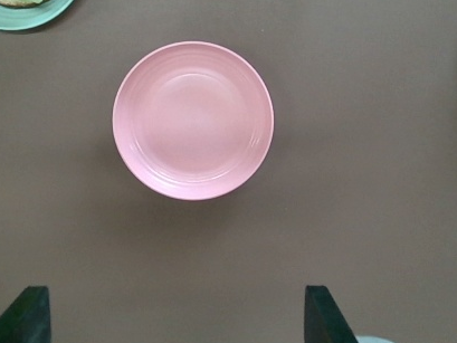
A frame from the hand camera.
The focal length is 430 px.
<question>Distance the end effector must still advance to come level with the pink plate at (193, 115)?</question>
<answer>392 mm.</answer>
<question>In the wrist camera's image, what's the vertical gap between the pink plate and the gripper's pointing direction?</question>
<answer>49 mm up.</answer>
